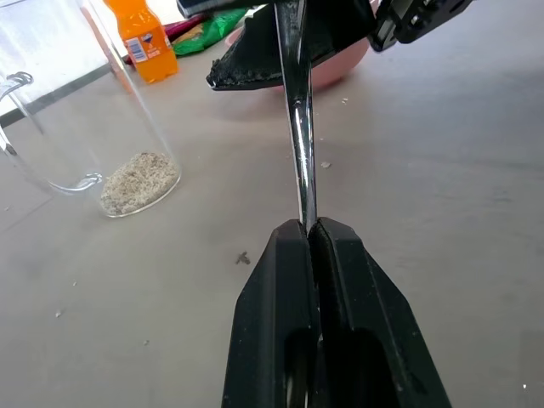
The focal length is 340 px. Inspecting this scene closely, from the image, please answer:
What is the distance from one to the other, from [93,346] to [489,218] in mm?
167

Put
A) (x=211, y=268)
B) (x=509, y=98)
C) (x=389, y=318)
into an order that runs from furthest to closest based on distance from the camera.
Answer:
(x=509, y=98)
(x=211, y=268)
(x=389, y=318)

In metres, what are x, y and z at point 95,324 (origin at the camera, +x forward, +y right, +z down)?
(0.148, -0.079, 0.053)

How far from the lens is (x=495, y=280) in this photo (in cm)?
11.1

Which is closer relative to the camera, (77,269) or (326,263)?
(326,263)

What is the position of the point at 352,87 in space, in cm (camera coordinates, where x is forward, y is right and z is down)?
(25.6, 6.1, -9.1)

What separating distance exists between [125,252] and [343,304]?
154mm

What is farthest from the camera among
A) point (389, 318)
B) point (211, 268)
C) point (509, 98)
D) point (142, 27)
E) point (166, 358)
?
point (142, 27)

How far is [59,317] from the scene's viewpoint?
6.24 inches

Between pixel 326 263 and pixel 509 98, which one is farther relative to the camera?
pixel 509 98

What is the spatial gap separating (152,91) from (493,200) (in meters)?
0.417

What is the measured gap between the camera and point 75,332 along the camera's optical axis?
147 mm

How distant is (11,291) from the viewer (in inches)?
7.32

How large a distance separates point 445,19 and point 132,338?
165 millimetres

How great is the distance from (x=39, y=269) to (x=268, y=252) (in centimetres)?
18.3

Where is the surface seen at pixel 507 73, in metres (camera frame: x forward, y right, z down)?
(0.204, 0.144, -0.082)

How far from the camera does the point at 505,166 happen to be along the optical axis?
0.482 ft

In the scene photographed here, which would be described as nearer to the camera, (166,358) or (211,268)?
(166,358)

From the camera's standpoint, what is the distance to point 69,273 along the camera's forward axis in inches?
7.25

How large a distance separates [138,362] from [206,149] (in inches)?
6.36

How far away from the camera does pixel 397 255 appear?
0.129m

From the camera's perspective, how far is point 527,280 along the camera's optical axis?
0.354 feet

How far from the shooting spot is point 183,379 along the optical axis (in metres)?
0.114
